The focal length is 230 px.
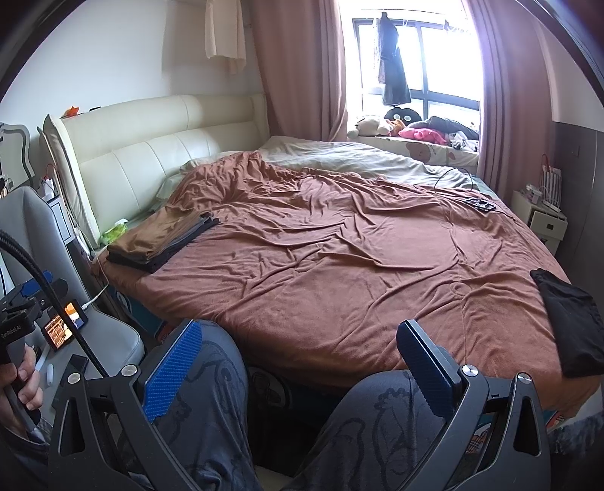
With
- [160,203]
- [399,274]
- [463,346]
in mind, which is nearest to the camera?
[463,346]

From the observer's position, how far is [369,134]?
4.394ft

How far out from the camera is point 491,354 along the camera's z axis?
0.252 m

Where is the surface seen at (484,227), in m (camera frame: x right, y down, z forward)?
(0.573, -0.081, 0.570)

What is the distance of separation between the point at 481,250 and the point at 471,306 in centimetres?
23.0

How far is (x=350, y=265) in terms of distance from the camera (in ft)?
1.523

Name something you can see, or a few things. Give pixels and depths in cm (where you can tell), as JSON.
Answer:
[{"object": "black garment", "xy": [572, 325]}, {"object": "rumpled rust-brown blanket", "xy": [339, 256], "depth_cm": 48.5}, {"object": "bedside cabinet", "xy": [544, 222]}, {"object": "grey chair", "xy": [46, 241]}, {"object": "black remote", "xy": [479, 203], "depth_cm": 65.1}]

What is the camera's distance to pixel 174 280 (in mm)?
462

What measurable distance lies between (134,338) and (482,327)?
2.083 ft

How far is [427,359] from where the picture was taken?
0.079 m

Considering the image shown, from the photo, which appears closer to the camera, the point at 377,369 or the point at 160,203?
the point at 377,369

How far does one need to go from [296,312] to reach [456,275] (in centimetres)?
33.6

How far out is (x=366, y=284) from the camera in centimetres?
41.8

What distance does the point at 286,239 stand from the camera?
56.5cm

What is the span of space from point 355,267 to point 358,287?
5.5cm

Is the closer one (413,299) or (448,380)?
(448,380)

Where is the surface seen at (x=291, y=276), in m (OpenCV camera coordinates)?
(-0.014, 0.043, 0.451)

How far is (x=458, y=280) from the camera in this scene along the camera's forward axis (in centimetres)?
40.1
